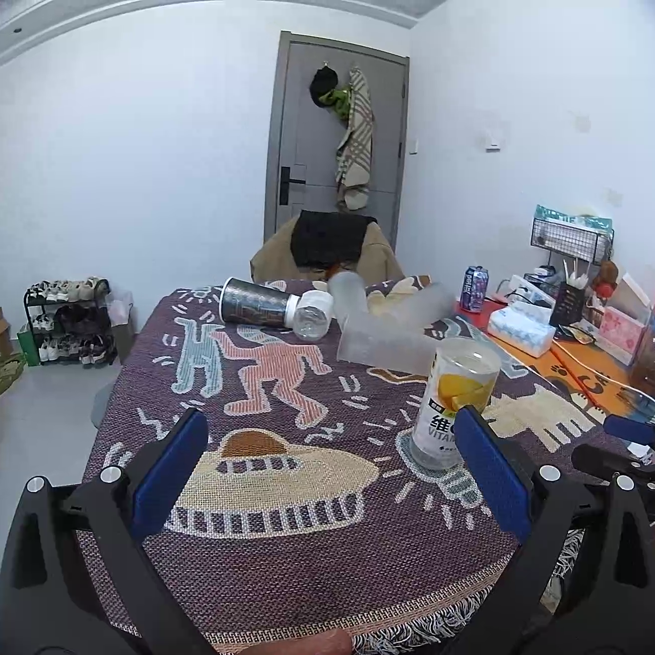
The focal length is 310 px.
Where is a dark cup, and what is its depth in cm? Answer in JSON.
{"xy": [254, 308], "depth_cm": 54.0}
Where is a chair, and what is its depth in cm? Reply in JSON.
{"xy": [275, 254], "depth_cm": 120.8}
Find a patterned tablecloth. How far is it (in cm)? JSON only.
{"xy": [279, 484], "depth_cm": 26.1}
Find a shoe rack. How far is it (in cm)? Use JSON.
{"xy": [68, 323], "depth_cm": 142.4}
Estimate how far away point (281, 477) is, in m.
0.269
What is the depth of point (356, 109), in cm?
152.3
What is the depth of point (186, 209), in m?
1.611
